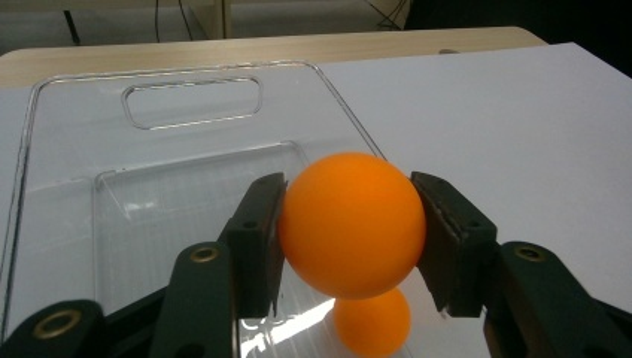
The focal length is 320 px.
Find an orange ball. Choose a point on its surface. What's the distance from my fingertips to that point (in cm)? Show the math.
Where the fingertips would meet: at (343, 200), depth ≈ 11.4 cm
Orange ball: at (371, 319), depth ≈ 15.8 cm
Ahead = object depth - fingertip depth = 15.8 - 11.4 = 4.4 cm
Right of the fingertips ≈ 1.8 cm
Down from the fingertips ≈ 6.2 cm
Total distance = √(ahead² + right² + down²) = √(4.4² + 1.8² + 6.2²) = 7.8 cm
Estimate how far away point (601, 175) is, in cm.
33.0
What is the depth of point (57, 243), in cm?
19.4
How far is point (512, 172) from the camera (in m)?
0.31
